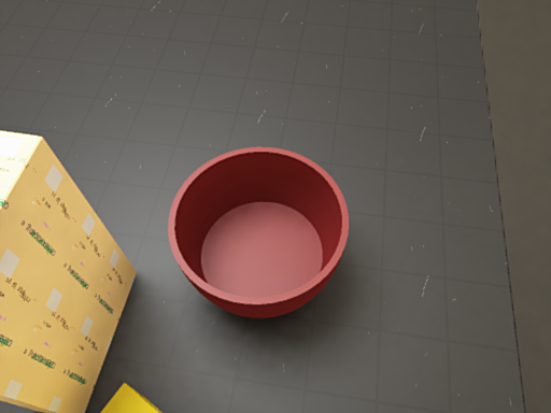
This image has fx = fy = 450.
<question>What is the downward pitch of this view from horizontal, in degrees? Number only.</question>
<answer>58</answer>
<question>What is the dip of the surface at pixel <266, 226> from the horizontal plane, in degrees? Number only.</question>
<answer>0</answer>
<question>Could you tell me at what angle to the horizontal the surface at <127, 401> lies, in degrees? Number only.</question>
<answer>42</answer>
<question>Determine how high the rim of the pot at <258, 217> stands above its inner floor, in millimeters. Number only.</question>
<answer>59</answer>
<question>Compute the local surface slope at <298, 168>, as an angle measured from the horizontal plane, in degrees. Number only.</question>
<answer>87</answer>
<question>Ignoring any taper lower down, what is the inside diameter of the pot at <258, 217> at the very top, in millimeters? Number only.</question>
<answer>120</answer>
